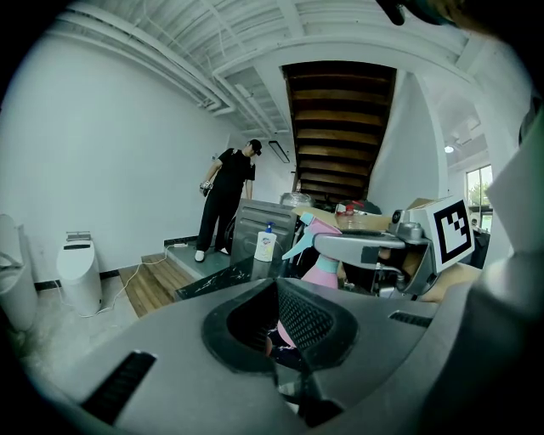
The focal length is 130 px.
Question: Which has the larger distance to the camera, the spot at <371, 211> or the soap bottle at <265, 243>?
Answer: The spot at <371, 211>

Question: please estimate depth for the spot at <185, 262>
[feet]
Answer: 4.4ft

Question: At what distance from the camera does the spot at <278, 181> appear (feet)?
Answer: 15.0ft

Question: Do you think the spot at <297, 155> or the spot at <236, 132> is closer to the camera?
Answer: The spot at <297, 155>

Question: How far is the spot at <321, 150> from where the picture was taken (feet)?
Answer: 5.9ft

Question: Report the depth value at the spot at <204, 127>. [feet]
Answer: 5.4ft

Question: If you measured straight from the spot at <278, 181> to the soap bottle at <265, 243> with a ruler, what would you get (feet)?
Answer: 13.9ft

